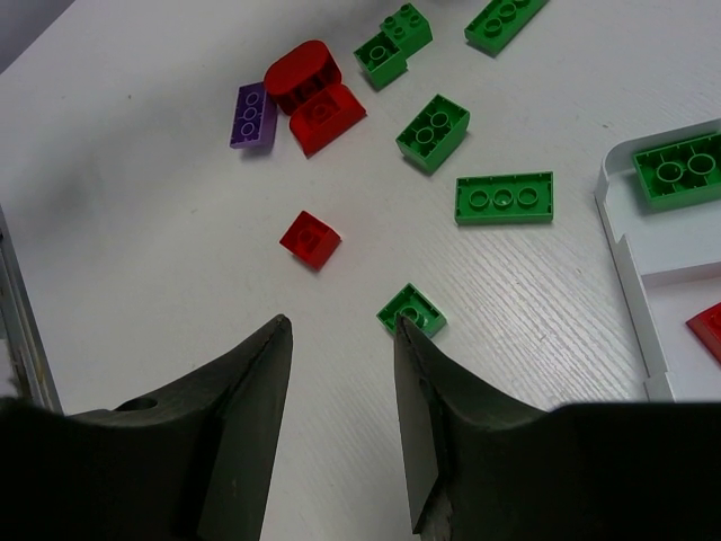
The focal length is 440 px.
Operator: If a banner gradually covered the image from the bottom up, which of the small green brick at x=409, y=303 or the wide green brick at x=679, y=174 would be hidden first?
1. the small green brick
2. the wide green brick
Robot: 1
Operator: Picture this frame reflected across its vertical center line. On which side of the small green brick at x=409, y=303, left or right, does the wide green brick at x=679, y=174 land?
1. left
2. right
Robot: 1
Operator: If the wide green brick at x=679, y=174 is handed over to where the small green brick at x=409, y=303 sits, which way does it travel in the image, left or right?
1. right
2. left
Robot: 2
